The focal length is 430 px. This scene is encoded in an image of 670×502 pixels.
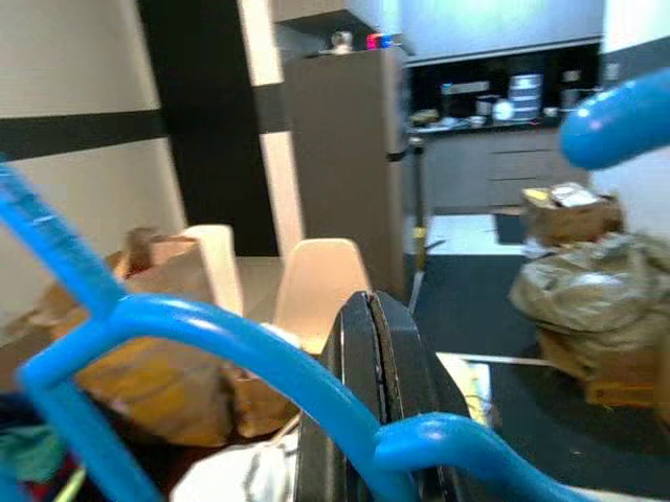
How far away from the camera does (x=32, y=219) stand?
78 millimetres

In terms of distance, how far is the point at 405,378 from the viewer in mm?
73

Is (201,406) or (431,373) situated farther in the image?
(201,406)

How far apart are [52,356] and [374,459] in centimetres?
7.3

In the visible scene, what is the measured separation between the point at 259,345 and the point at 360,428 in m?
0.020

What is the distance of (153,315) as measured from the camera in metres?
0.071

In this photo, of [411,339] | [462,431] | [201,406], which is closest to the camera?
[462,431]

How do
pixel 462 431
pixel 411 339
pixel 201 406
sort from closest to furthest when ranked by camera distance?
1. pixel 462 431
2. pixel 411 339
3. pixel 201 406

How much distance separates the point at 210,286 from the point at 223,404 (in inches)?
6.49

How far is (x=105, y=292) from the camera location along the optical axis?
8.3 cm

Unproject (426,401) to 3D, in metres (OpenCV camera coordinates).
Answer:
(0.015, 0.026, 0.069)

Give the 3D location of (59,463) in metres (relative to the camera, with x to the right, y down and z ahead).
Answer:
(-0.293, 0.234, 0.448)

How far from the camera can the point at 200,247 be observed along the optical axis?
2.018 feet

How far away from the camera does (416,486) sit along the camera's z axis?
0.062 m

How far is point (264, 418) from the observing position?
22.53 inches

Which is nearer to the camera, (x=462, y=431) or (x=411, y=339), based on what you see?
(x=462, y=431)

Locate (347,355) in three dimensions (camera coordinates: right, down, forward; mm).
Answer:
(2, 21, 81)

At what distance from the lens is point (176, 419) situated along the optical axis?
527 millimetres

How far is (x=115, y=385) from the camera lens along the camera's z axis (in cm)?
48.7

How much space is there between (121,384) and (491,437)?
52.6 centimetres

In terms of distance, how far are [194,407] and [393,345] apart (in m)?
0.529

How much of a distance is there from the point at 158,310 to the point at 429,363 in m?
0.049
